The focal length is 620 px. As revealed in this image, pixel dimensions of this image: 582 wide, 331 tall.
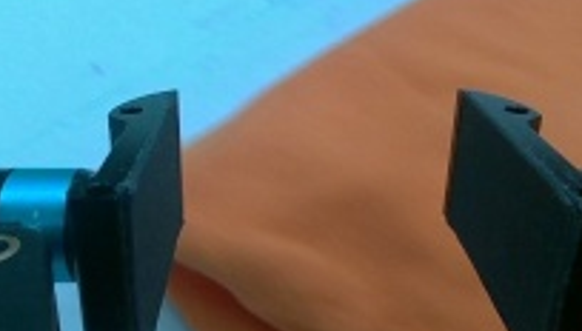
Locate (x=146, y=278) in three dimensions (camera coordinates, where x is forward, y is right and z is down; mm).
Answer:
(86, -20, 16)

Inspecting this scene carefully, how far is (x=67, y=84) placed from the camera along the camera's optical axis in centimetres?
19.3

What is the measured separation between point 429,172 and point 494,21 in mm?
69

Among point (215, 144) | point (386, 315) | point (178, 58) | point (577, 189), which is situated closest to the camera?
point (577, 189)

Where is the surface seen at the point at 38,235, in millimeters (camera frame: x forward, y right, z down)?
(72, -30, 8)

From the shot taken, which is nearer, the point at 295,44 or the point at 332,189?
the point at 332,189

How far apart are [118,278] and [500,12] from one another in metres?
0.18

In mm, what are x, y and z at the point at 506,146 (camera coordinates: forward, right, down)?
(94, 32, -3)

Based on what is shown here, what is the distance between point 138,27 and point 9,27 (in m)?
0.04

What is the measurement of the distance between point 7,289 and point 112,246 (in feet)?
0.06

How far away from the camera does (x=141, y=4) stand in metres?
0.21

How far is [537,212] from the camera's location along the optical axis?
3.36 inches

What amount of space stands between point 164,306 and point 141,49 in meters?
0.09

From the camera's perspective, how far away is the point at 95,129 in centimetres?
18.5

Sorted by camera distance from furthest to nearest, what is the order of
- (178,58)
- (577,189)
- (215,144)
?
(178,58), (215,144), (577,189)

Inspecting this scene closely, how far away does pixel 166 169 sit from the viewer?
9.7 cm

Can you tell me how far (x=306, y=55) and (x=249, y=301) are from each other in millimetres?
88

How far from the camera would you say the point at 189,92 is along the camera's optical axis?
0.20m

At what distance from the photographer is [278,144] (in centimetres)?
18.1

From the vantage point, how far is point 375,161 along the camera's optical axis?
0.18 m

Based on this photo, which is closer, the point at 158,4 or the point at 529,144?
the point at 529,144

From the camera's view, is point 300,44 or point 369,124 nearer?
point 369,124

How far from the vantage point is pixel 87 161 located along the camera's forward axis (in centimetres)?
17.9
